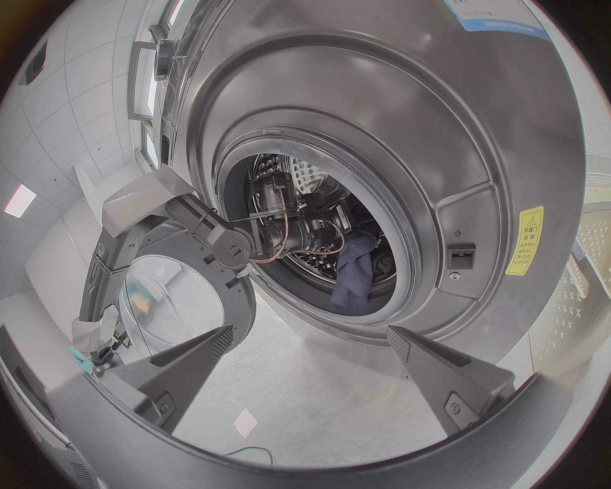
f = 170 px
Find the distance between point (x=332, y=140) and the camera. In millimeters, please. Around 104 mm.
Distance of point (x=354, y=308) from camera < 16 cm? Nope.
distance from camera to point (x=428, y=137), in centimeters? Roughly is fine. Around 7 cm.
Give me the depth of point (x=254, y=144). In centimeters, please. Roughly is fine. Around 14 cm.
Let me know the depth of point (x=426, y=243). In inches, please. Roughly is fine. Around 4 in.
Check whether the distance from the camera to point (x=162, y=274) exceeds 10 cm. Yep.
